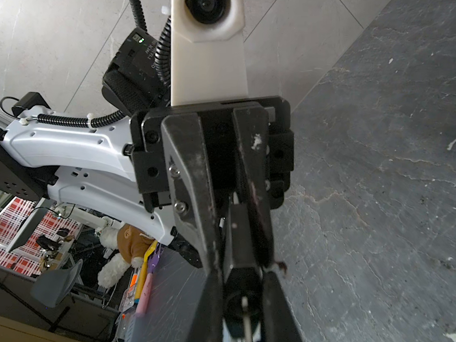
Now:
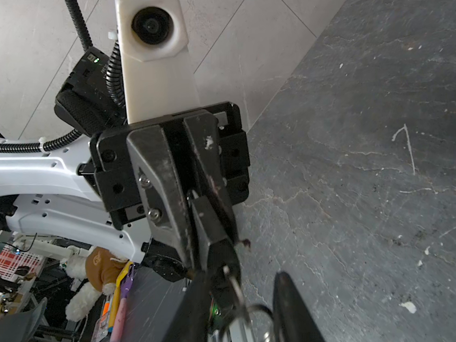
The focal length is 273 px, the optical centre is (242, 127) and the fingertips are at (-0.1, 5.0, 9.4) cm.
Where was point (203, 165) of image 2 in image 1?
[246, 167]
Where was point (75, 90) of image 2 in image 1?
[120, 70]
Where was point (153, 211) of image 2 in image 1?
[180, 204]
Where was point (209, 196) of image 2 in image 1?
[248, 204]
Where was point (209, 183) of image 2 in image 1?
[250, 190]
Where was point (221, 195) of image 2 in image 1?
[261, 206]
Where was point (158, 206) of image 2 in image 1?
[185, 200]
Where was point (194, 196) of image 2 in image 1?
[234, 199]
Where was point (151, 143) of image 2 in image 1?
[186, 132]
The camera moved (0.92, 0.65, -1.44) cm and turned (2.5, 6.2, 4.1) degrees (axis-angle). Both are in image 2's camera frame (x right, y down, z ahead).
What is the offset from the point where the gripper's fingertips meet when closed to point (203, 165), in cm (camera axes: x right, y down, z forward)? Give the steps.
Same point in image 1: (246, 167)
Lens distortion: small
Without the rotation = (246, 167) rotated by (-2.5, -6.2, -4.1) degrees = (220, 180)
Disparity in x = 220 - 203 = 17 px
Pixels from centre = 220 - 242 = -22 px
Depth = (focal length · move right - pixels from centre · move ahead) / disparity = (273 · 0.92 - (-22) · (-1.44)) / 17 = (251.16 - 31.68) / 17 = 219.48 / 17 = 12.9 cm
Right of the camera = (x - centre x) · depth / focal length = (203 - 242) · 12.9 / 273 = -1.8 cm
Down from the camera = (y - centre y) · depth / focal length = (165 - 127) · 12.9 / 273 = 1.8 cm
Offset = (right, down, depth) - fingertips = (-1.8, 1.8, 12.9) - (-0.1, 5.0, 9.4) = (-1.7, -3.2, 3.5) cm
If I closed now, would that point be between the fingertips? no
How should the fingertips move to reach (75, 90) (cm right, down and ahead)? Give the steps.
Same point in image 1: (120, 70)
Lens distortion: small
Without the rotation = (120, 70) rotated by (-2.5, -6.2, -4.1) degrees = (80, 90)
Disparity in x = 80 - 75 = 5 px, too small to triangulate
Depth ≈ 21.9 cm
Right of the camera ≈ -13.3 cm
Down from the camera ≈ -2.8 cm
Offset = (right, down, depth) - fingertips = (-13.3, -2.8, 21.9) - (-0.1, 5.0, 9.4) = (-13.2, -7.8, 12.5) cm
If I closed now, would that point be between the fingertips? no
